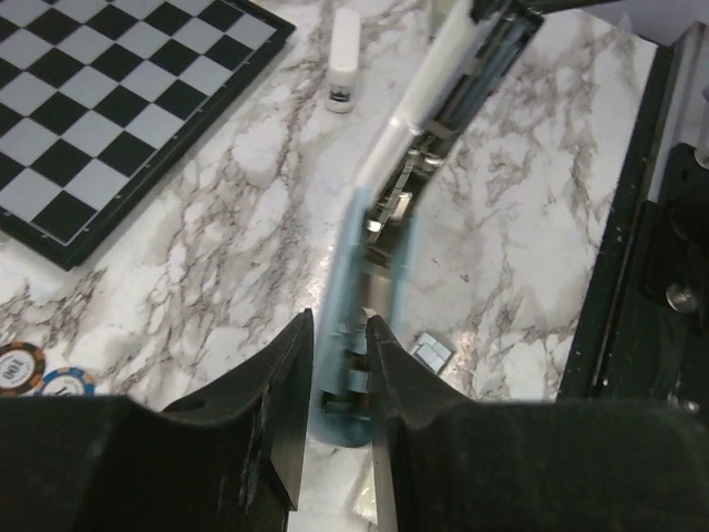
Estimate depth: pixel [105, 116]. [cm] 37.2 centimeters
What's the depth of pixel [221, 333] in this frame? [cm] 34.1 centimeters
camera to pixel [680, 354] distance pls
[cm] 38.5 centimeters
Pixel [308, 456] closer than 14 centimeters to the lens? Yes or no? no
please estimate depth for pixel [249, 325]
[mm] 346 millimeters
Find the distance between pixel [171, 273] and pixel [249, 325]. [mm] 78 millimeters
